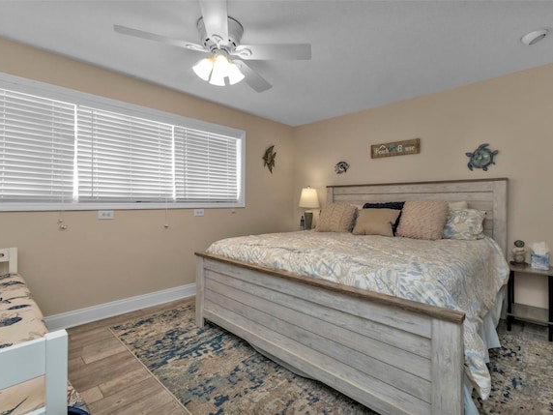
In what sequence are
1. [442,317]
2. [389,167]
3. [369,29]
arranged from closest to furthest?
[442,317] → [369,29] → [389,167]

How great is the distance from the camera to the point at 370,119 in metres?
3.87

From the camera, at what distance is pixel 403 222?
9.39 feet

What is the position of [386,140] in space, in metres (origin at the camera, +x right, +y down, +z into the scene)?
(1.50, -0.91, 3.73)

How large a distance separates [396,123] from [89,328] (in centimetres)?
415

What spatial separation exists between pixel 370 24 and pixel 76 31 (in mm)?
2273

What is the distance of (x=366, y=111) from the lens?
390cm

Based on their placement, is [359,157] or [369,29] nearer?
[369,29]

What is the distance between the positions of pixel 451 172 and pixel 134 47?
11.5 ft

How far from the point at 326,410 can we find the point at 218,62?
2.36 meters

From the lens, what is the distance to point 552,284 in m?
2.31

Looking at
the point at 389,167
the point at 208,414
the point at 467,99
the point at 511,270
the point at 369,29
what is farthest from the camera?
the point at 389,167

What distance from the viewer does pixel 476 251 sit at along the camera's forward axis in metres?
2.16

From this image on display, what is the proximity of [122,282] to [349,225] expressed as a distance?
2.63 metres

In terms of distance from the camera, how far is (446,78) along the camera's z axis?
292 centimetres

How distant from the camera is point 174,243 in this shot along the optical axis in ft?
11.1

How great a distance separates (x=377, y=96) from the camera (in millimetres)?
3415

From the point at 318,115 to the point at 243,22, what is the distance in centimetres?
240

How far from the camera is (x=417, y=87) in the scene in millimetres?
3137

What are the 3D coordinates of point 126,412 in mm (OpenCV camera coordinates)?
(-849, 1160, 1577)

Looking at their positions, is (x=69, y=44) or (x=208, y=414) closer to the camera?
(x=208, y=414)

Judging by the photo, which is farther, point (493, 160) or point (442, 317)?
point (493, 160)

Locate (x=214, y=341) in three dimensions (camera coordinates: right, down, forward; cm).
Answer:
(-53, 114, 236)
